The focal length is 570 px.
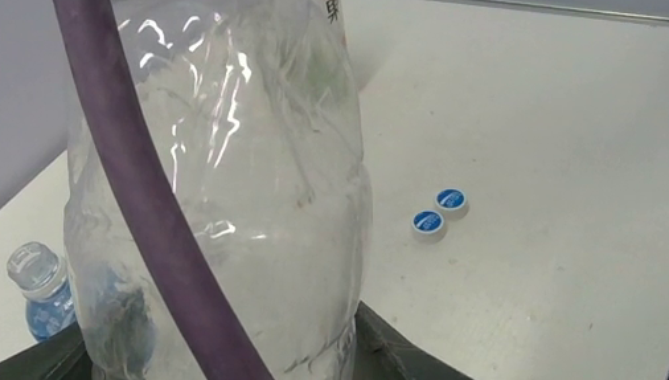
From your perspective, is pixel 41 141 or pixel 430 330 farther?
pixel 41 141

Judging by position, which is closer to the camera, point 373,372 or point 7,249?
point 373,372

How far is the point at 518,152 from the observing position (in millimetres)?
605

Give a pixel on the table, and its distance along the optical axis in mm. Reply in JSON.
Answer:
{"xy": [565, 113], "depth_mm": 637}

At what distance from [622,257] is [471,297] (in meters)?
0.13

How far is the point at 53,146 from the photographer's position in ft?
2.40

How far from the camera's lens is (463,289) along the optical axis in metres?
0.50

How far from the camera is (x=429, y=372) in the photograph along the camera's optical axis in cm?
9.4

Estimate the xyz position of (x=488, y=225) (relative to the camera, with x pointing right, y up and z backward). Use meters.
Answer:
(0.139, -0.034, -0.545)

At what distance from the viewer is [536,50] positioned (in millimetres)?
716

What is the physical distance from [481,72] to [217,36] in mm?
645

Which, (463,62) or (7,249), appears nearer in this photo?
(7,249)

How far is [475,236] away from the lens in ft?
1.77

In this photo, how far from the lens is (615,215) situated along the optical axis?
535 mm

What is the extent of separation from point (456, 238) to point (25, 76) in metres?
0.54

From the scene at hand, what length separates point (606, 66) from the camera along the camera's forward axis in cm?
67.9

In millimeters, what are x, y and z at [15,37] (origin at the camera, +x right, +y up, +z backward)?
(-374, 180, -645)

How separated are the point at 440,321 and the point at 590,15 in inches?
19.16

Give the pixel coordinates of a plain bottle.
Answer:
[234, 179]
